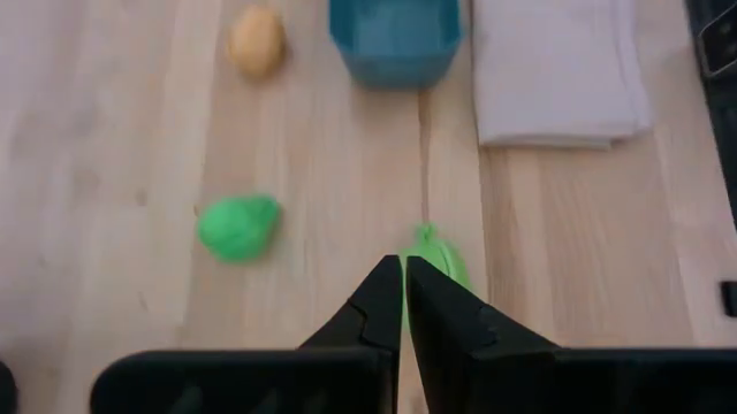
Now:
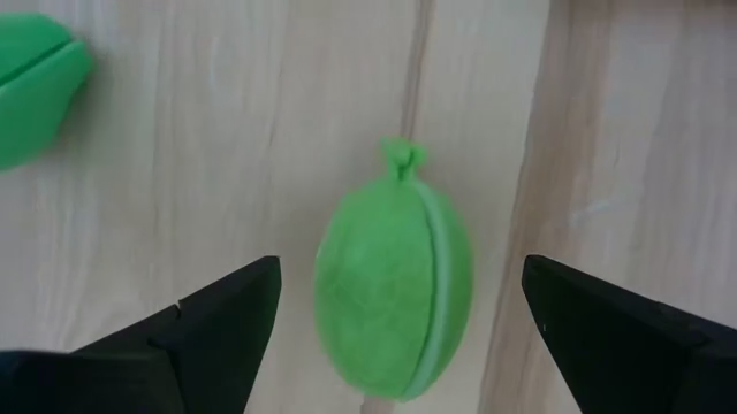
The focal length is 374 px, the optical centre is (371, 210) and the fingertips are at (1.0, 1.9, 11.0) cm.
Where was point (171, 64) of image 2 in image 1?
[312, 210]
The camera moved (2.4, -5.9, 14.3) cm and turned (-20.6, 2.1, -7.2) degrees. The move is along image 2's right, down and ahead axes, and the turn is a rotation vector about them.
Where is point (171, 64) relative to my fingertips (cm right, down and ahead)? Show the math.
Same point in image 1: (312, 210)
Lens distortion: small
Corrected for the turn = (312, 210) rotated by (20.6, -2.1, 7.2) degrees = (302, 60)
Shift in x = 302 − 171 = 131 px
Pixels from centre = 302 − 371 = -69 px
Depth = (focal length × move right − pixels from centre × move ahead) ÷ shift = (374 × 2.4 − (-69) × 14.3) ÷ 131 = (897.6 − (-986.7)) ÷ 131 = 1884.3 ÷ 131 = 14.4 cm
Right of the camera = (x − centre x) × depth ÷ focal length = (171 − 371) × 14.4 ÷ 374 = -7.7 cm
Down from the camera = (y − centre y) × depth ÷ focal length = (64 − 210) × 14.4 ÷ 374 = -5.6 cm
From the fingertips = (right, down, depth) − fingertips = (-7.7, -5.6, 14.4) − (1.0, 1.9, 11.0) = (-8.7, -7.5, 3.4) cm
Between the fingers? no
